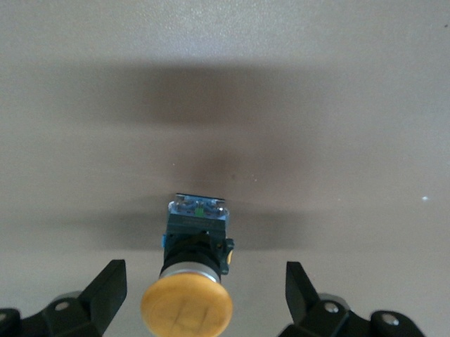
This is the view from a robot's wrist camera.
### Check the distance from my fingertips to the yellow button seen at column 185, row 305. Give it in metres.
About 0.06 metres

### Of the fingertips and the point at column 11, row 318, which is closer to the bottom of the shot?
The point at column 11, row 318

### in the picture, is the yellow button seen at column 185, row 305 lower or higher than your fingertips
Lower

